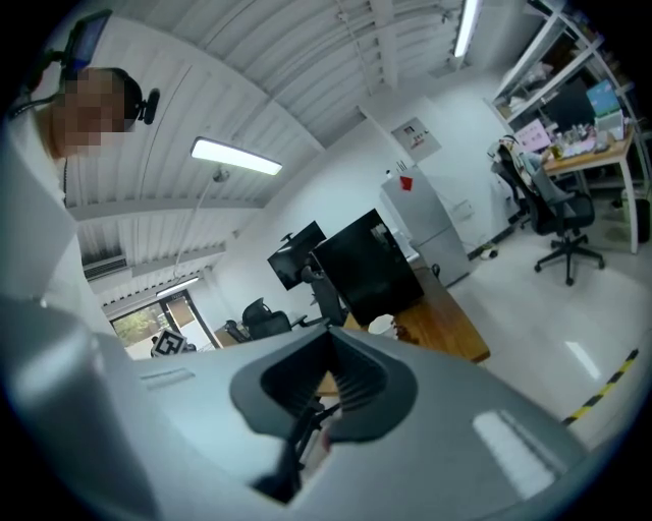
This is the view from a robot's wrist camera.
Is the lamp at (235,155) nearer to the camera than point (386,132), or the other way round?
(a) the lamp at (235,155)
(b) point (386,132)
a
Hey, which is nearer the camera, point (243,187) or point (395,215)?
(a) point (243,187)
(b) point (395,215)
b
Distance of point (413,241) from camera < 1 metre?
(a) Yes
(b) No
b
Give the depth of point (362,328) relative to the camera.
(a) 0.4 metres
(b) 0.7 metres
b
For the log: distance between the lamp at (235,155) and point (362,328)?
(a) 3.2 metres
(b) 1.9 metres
b
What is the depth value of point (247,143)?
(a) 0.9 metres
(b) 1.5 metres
b
